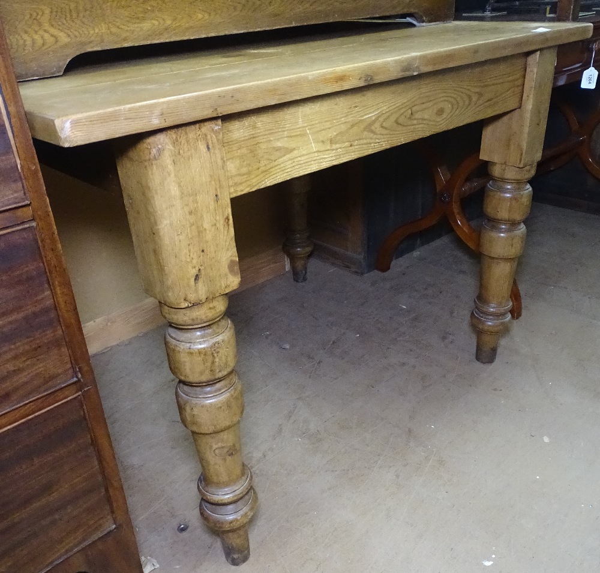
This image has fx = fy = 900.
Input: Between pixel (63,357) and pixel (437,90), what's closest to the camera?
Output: pixel (63,357)
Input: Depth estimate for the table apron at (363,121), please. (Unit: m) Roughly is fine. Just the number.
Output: 2.1
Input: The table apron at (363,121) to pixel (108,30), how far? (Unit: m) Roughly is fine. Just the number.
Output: 0.7
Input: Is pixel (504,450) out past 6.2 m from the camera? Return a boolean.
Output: false
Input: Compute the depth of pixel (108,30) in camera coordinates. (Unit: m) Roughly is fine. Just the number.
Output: 2.2
